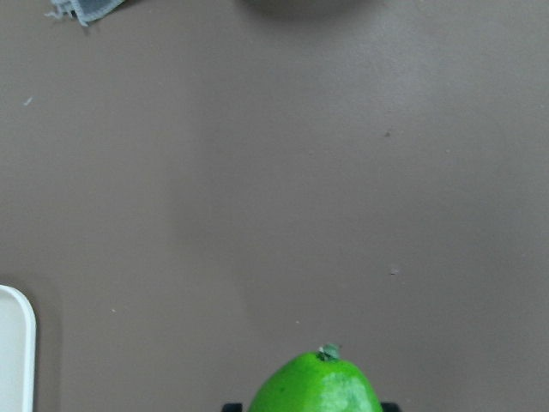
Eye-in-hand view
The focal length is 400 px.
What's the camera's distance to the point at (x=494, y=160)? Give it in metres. 0.26 metres from the camera.
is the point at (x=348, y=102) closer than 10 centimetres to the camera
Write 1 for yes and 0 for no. 0
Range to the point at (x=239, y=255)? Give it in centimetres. That's 29 centimetres.
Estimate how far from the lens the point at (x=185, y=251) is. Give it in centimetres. Approximately 30 centimetres.
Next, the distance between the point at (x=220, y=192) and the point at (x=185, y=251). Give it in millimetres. Straight line: 52 millimetres.
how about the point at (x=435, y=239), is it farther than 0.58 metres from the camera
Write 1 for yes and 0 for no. 0
